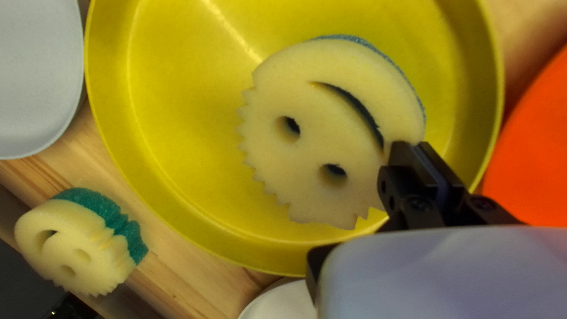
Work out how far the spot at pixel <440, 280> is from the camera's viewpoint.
2.6 inches, roughly.
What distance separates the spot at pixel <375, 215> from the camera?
The spot at pixel <375, 215> sits about 9.0 inches away.
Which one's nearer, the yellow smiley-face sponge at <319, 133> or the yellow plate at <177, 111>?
The yellow smiley-face sponge, I think.
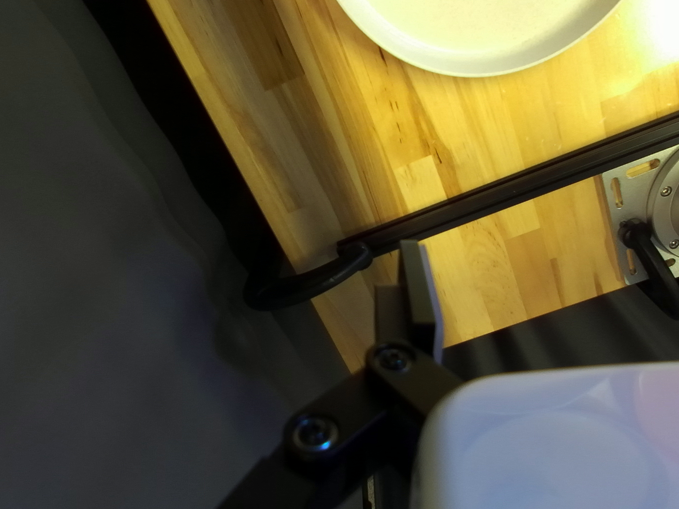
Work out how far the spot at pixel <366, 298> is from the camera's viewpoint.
19.6 inches, roughly.
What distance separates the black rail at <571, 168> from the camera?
The black rail at <571, 168> sits about 17.0 inches away.
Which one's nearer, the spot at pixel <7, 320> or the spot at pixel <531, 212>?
The spot at pixel <7, 320>, I think.
